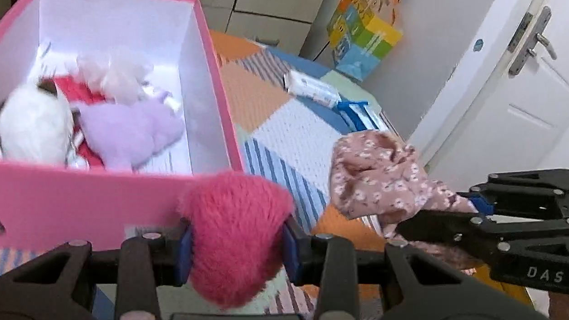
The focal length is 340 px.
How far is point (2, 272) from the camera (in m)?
0.200
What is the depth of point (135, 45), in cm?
41.8
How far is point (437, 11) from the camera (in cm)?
72.4
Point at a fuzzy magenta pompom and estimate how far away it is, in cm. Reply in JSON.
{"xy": [237, 239], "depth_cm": 12.4}
